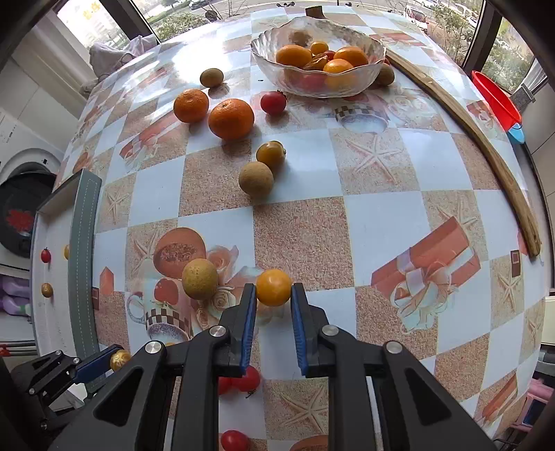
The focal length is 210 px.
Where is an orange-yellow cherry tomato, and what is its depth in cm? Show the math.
Position in the image: (273, 287)
Edge pixels: (274, 268), (274, 306)
Apparent size = 306 - 268 = 38 px
True size ~ 2.2 cm
Depth = focal length * true size / apparent size = 210 * 2.2 / 38 = 12.2 cm
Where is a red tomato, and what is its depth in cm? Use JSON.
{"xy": [273, 102], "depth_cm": 15.6}
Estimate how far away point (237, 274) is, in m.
0.146
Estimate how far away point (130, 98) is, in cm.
24.3
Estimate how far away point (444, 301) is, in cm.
11.3
